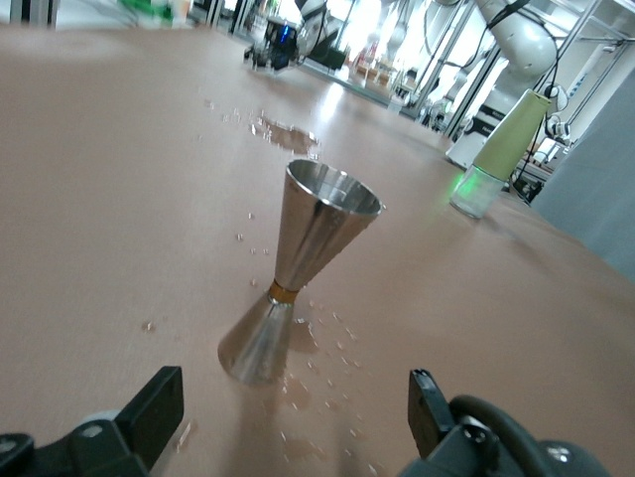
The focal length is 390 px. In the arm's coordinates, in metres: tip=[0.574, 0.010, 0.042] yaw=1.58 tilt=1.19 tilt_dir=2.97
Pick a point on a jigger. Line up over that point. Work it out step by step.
Jigger: at (329, 206)
Spot straight below the gripper: (263, 446)
Offset right in the image: about -0.014 m (as if seen from straight overhead; perspective puts the point's pixel right of the landing spot)
Offset up in the image: about 0.032 m
Image right, in the arm's axes = (cos(yaw), sin(yaw)) = (cos(1.58), sin(1.58)) = (-0.009, 1.000)
Image up, in the arm's axes = (-sin(yaw), cos(yaw)) = (-1.000, -0.009)
Move = offset right * image right + offset up * image up = -0.014 * (-0.009, 1.000) + 0.032 * (-1.000, -0.009) = (-0.032, -0.014) m
Goal = tip + move = (0.574, 0.010) + (-0.032, -0.014) = (0.542, -0.004) m
Distance to move = sqrt((-0.032)^2 + (-0.014)^2) = 0.035 m
Lined up before moving (within 0.02 m)? 0.035 >= 0.02, so no
